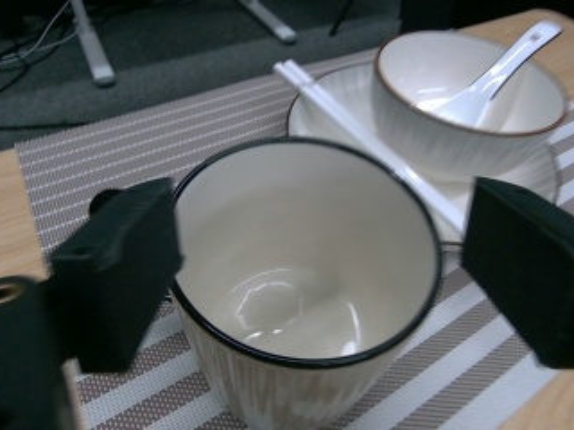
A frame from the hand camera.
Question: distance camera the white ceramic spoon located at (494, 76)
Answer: 25.3 centimeters.

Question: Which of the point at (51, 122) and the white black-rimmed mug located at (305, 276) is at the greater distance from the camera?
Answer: The point at (51, 122).

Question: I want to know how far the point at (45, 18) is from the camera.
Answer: 156.5 centimeters.

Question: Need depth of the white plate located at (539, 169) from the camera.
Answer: 25.0 centimeters.

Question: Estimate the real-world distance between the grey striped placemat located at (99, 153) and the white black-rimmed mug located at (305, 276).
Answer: 17.8 centimeters.

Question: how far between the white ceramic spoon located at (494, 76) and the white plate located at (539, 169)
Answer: 6.9 centimeters.

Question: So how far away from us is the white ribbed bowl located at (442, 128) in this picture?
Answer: 20.2 centimeters.

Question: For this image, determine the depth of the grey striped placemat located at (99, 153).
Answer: 28.0 centimeters.

